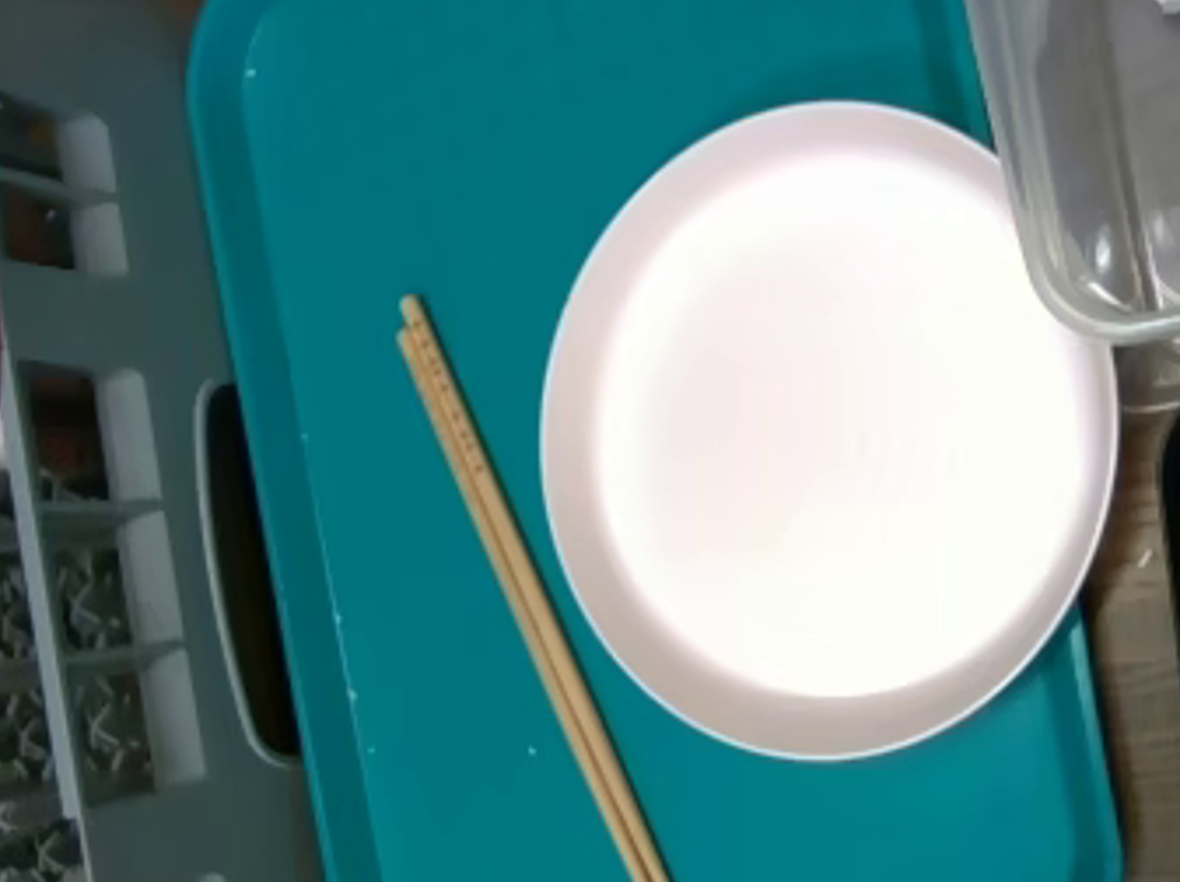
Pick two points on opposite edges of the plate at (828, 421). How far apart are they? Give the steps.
Actual size: about 18.9 cm
Edges: (660, 168), (978, 704)
Size in pixels = sqrt((978 - 660)^2 + (704 - 168)^2) = 623 px
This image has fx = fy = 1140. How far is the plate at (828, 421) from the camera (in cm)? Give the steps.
Depth = focal length * actual size / size in pixels = 1140 * 18.9 / 623 = 34.6 cm
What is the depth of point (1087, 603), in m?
0.32
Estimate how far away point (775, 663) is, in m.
0.36
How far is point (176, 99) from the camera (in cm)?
44.2
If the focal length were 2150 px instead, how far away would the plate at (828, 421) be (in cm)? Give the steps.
Depth = focal length * actual size / size in pixels = 2150 * 18.9 / 623 = 65.2 cm
